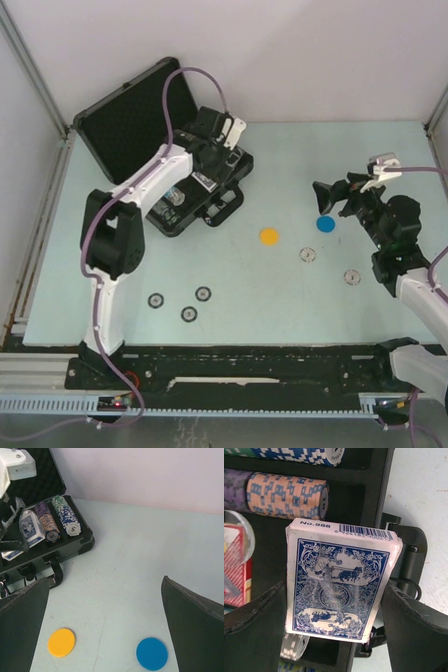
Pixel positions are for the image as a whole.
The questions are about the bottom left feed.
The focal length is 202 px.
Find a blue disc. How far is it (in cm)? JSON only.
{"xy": [151, 653], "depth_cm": 32.6}
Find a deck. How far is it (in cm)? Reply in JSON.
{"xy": [30, 525], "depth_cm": 41.4}
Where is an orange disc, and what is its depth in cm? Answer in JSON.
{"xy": [61, 642], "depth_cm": 36.2}
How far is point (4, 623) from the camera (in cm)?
8.4
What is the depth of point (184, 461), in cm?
46.0
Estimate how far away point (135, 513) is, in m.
0.569
